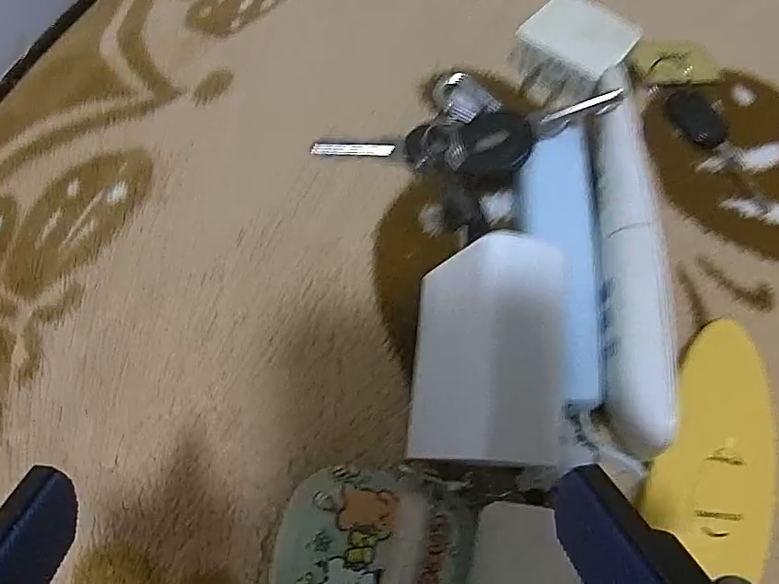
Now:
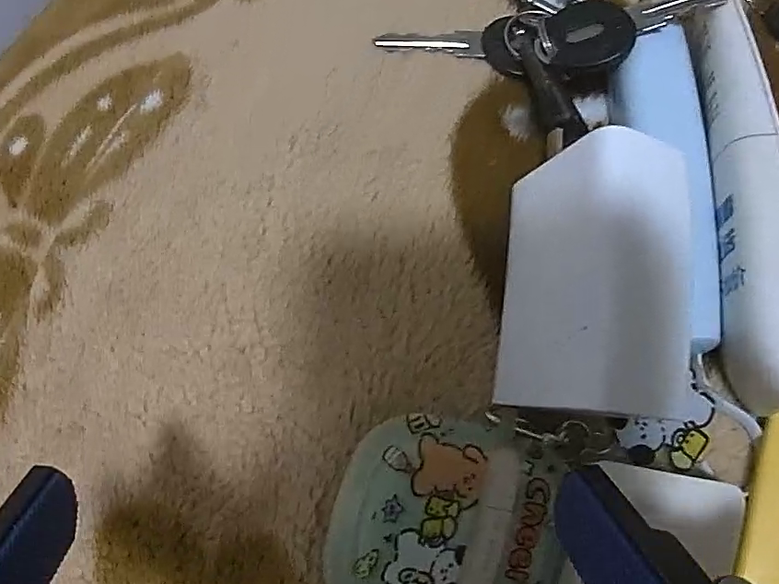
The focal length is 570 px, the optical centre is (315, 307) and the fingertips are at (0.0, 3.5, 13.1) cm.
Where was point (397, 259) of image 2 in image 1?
[327, 338]
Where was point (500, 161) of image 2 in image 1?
[415, 254]
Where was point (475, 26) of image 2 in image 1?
[399, 132]
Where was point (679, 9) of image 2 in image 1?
[575, 115]
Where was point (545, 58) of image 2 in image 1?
[454, 165]
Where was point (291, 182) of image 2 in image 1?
[239, 273]
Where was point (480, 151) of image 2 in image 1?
[398, 246]
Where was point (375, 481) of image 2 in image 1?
[307, 520]
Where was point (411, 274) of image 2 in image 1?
[339, 351]
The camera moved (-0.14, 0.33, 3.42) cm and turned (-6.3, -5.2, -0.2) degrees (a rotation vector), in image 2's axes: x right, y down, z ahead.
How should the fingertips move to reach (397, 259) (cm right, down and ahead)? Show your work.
In image 1: (327, 338)
Lens distortion: small
Corrected for the turn = (327, 338) rotated by (6.3, 5.2, 0.2) degrees = (379, 275)
Disparity in x = 379 − 397 = -18 px
Pixels from centre = 379 − 315 = 64 px
Depth = (focal length × move right − pixels from centre × move ahead) ÷ disparity = (570 × (-0.14) − 64 × 3.42) ÷ (-18) = (-79.8 − 218.88) ÷ (-18) = -298.68 ÷ (-18) = 16.6 cm
Right of the camera = (x − centre x) × depth ÷ focal length = (397 − 315) × 16.6 ÷ 570 = 2.4 cm
Down from the camera = (y − centre y) × depth ÷ focal length = (259 − 307) × 16.6 ÷ 570 = -1.4 cm
From the fingertips = (right, down, depth) − fingertips = (2.4, -1.4, 16.6) − (0.0, 3.5, 13.1) = (2.4, -4.9, 3.5) cm
Is that point where the fingertips would close? no
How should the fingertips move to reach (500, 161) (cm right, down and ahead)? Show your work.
In image 1: (415, 254)
Lens distortion: too large to triangulate
Estimated depth ≈ 16.6 cm
Right of the camera ≈ 5.7 cm
Down from the camera ≈ -4.5 cm
From the fingertips = (right, down, depth) − fingertips = (5.7, -4.5, 16.6) − (0.0, 3.5, 13.1) = (5.7, -8.0, 3.5) cm
Is that point where the fingertips would close? no
